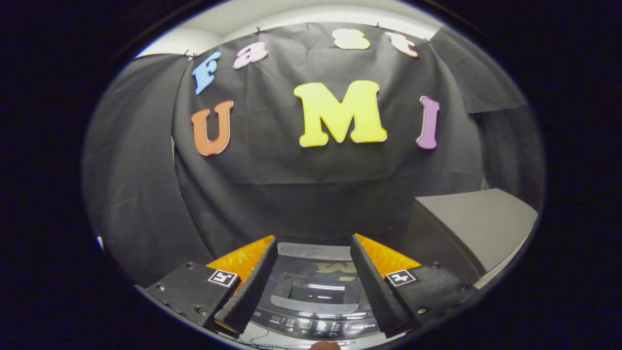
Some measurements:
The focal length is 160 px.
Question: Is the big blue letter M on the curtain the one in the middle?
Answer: It's in the middle, but it's yellow.

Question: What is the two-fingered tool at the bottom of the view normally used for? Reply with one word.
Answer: Gripping

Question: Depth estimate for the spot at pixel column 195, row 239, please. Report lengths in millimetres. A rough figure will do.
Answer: Approximately 712 mm

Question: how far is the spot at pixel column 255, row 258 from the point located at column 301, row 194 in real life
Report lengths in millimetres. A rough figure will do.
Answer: Approximately 563 mm

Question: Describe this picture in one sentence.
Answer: A fisheye view shows a two-fingered gripper with orange parts in front of a black curtain decorated with colourful letters spelling "Fast UMI".

